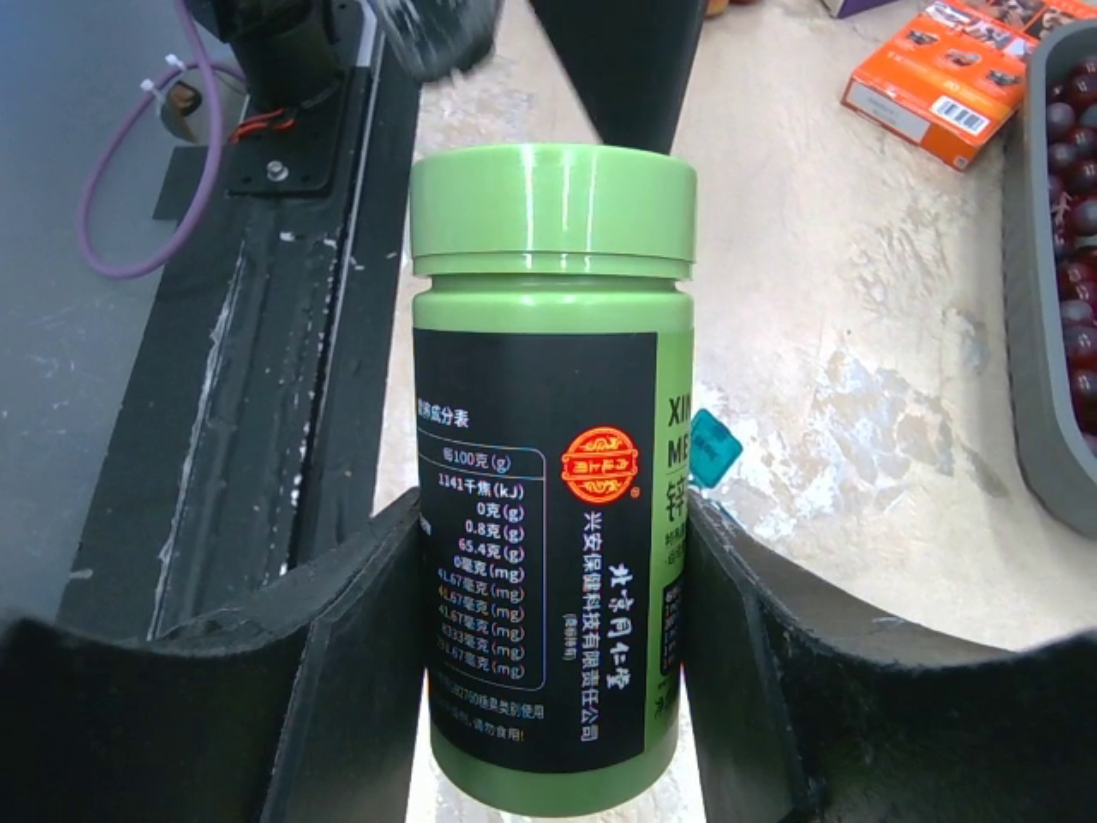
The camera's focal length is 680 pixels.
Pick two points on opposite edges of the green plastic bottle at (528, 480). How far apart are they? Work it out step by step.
Actual size ≈ 4.4 cm
Opposite edges: (420, 480), (686, 480)
Size in the image = 686 − 420 = 266 px
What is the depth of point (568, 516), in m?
0.102
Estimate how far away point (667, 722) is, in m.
0.123
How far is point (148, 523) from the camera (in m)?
0.353
